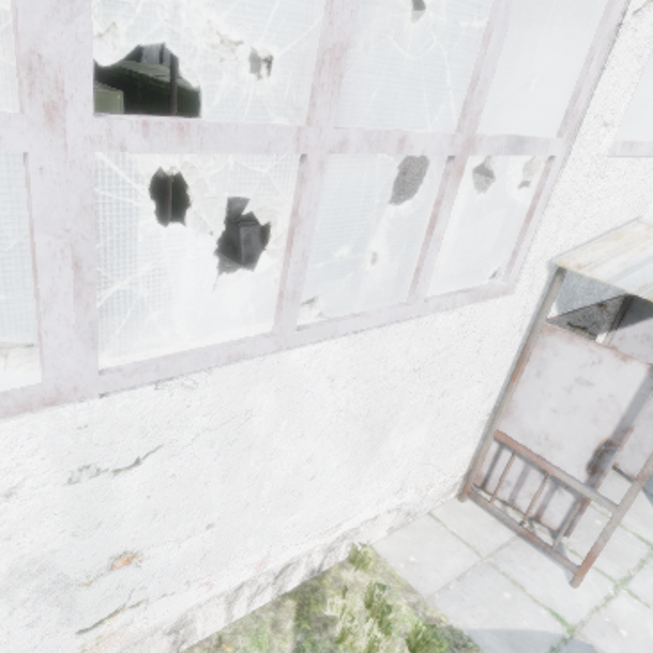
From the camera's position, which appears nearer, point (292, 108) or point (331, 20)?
point (331, 20)

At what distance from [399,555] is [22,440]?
435 cm

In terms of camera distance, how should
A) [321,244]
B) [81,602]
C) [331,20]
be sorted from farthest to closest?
[321,244] > [81,602] > [331,20]

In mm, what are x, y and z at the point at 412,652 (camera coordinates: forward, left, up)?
(4770, -733, -2835)

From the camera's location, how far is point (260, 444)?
12.6 ft

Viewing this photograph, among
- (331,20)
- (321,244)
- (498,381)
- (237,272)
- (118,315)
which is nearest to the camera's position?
(331,20)

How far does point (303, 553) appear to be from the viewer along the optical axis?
498cm

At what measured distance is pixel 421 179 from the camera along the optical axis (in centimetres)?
1204

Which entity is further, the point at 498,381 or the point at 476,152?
the point at 498,381

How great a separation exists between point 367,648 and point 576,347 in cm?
354

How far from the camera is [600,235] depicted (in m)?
6.09

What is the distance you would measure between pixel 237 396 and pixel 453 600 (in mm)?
3467

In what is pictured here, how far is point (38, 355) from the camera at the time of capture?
257cm

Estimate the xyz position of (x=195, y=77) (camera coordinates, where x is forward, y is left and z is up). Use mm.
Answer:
(14691, 3319, 6053)

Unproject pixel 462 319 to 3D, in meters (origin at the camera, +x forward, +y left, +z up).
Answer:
(4.97, -1.11, 0.03)

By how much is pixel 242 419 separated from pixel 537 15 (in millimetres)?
9284

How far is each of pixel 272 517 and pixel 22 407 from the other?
238 centimetres

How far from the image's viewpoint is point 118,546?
3318mm

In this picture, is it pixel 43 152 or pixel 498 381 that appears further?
pixel 498 381

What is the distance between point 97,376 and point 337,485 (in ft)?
8.73

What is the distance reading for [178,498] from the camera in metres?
3.50

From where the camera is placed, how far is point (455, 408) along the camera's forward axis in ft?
18.7

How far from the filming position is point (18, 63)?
2041mm
